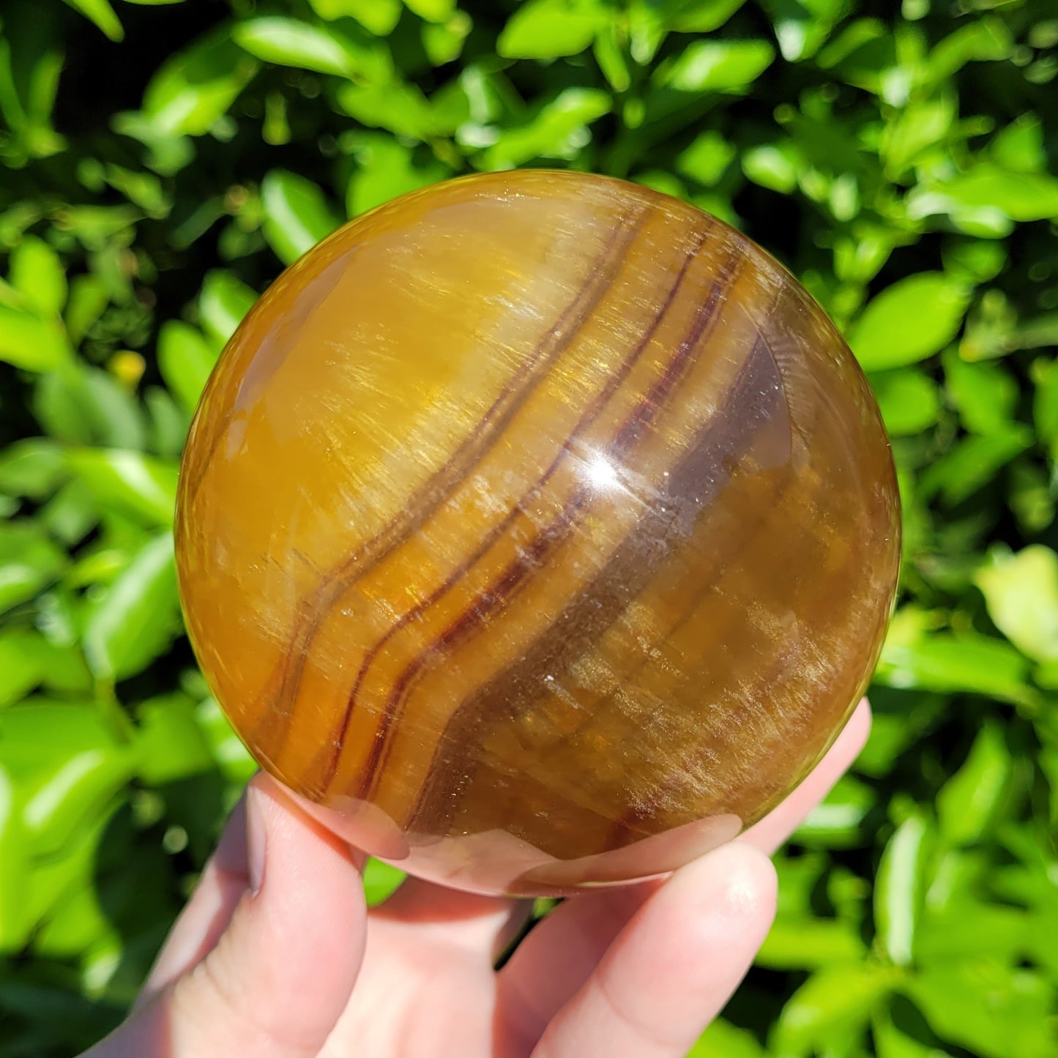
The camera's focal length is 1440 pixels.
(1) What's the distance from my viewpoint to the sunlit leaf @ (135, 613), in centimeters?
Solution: About 35.2 centimeters.
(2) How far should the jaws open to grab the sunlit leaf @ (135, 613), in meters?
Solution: About 0.021 meters, judging by the image.
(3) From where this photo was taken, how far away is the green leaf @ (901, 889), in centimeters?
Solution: 37.5 centimeters or so.
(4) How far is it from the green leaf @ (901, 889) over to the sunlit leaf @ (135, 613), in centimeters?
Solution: Somewhere around 20.8 centimeters.
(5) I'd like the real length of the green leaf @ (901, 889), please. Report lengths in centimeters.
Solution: That's around 3.8 centimeters.
